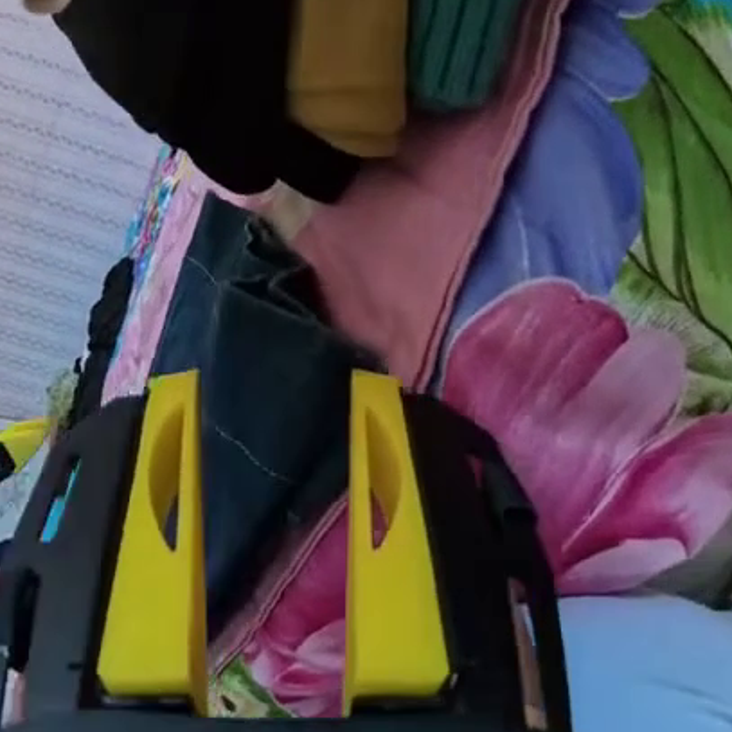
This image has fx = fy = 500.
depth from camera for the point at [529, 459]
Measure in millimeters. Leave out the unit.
145
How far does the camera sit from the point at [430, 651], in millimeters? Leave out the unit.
64
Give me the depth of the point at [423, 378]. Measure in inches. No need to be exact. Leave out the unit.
7
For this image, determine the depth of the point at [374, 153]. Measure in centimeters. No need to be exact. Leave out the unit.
16
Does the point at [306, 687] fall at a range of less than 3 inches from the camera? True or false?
false
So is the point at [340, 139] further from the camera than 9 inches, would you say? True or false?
false
